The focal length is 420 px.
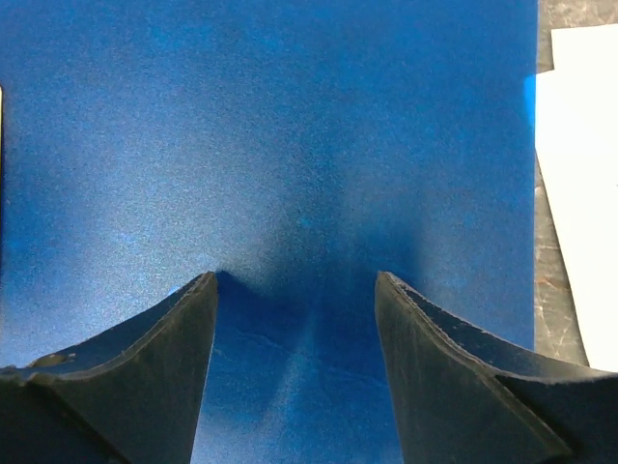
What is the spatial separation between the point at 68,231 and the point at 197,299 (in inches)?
2.90

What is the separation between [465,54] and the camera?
0.159 meters

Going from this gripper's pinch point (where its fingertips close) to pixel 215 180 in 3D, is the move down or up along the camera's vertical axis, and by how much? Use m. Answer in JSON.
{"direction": "up", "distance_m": 0.037}

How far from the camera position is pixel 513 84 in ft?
0.520

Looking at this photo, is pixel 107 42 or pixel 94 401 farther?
pixel 107 42

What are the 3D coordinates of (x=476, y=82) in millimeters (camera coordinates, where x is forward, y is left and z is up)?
(159, -63, 56)

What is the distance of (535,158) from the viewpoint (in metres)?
0.157

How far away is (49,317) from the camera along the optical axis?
15.5cm

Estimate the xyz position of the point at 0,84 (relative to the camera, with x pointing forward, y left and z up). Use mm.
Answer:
(159, 121, 58)

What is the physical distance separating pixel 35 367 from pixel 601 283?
17.6 cm

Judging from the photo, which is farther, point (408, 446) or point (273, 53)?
point (273, 53)

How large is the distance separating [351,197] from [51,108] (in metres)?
0.121

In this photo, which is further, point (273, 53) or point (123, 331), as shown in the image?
point (273, 53)

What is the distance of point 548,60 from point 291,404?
16.1 cm

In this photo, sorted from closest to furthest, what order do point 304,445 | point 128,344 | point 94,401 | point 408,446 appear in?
point 94,401
point 128,344
point 408,446
point 304,445

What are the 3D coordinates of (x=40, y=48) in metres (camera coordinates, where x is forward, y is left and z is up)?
(0.160, 0.106, 0.072)

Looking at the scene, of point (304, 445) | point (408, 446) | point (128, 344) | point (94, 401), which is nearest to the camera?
point (94, 401)

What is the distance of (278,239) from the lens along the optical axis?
0.156 meters

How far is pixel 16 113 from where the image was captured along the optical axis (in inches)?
6.25

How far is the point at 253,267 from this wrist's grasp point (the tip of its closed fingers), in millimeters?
18

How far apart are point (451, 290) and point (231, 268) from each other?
0.082m

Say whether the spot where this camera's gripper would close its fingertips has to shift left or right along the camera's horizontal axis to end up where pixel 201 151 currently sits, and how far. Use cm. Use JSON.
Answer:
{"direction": "left", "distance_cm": 3.6}

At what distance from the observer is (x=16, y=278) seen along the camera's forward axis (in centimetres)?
15.6

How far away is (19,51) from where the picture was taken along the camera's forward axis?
0.160 m

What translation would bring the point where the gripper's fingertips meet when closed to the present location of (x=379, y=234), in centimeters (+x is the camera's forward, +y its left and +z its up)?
(0.7, -3.1, 1.7)

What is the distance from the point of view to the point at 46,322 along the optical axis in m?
0.155
